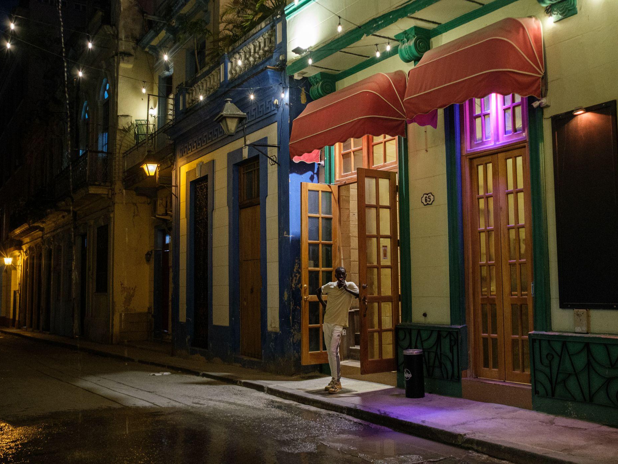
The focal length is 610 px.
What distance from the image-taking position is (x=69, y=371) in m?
12.8

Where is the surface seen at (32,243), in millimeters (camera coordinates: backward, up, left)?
(-30889, -571, 13805)

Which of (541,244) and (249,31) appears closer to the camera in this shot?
(541,244)

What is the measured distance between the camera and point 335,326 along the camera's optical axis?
9.28 m

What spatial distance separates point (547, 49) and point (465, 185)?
206 cm

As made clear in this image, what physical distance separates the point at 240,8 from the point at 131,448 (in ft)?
34.1

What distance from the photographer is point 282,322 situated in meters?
11.3

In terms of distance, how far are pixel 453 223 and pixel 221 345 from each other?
6897mm

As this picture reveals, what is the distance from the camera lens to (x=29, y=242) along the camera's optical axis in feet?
104

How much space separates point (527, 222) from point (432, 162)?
1873 mm

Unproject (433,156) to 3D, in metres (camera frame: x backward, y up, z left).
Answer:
(-9.02, 1.11, -1.83)

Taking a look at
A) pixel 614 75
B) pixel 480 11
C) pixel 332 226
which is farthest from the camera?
pixel 332 226

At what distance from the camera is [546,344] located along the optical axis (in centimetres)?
709

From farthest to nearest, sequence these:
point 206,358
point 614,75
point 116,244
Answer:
1. point 116,244
2. point 206,358
3. point 614,75

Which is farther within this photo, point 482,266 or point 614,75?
point 482,266

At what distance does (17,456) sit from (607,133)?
22.5ft

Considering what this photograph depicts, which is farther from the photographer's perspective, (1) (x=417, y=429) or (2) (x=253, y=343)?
(2) (x=253, y=343)

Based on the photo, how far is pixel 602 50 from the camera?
22.4ft

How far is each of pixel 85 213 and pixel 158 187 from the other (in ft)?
17.4

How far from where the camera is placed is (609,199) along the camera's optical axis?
6598 millimetres

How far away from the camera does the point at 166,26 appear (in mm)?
18151

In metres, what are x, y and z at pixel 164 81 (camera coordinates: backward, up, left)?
(-20.17, 4.92, 4.75)

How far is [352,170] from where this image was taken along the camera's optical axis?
11.4 m
